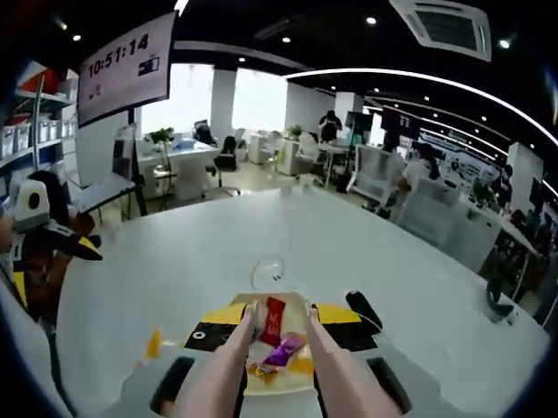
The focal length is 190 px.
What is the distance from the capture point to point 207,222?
0.525m

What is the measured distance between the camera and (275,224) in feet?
1.933

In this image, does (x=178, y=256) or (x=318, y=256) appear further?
(x=318, y=256)

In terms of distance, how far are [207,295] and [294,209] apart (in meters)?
0.439

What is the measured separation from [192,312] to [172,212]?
0.331 metres

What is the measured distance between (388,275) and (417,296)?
0.138 metres

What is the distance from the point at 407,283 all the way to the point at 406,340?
218 mm

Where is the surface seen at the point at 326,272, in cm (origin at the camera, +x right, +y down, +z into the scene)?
(12.5, 16.6, 46.9)

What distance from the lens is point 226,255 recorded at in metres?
0.443

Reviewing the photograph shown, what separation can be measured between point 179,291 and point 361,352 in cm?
38.0

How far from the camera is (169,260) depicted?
379 mm

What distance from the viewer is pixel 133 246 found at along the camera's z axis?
37.3cm

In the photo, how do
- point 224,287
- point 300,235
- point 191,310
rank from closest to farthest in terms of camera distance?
1. point 191,310
2. point 224,287
3. point 300,235

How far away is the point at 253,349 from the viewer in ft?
0.841

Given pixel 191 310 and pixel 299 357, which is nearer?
pixel 299 357

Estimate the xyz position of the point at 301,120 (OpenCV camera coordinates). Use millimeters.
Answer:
(564, -2257, 4438)

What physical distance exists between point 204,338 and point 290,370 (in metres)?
0.271

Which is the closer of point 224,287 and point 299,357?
point 299,357

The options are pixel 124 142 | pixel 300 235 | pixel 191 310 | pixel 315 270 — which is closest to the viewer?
pixel 191 310

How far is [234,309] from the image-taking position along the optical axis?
0.097 metres

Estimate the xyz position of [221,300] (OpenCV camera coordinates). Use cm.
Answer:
(-11.7, 18.3, 33.9)

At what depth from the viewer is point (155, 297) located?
294mm

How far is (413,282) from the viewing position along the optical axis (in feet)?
1.613
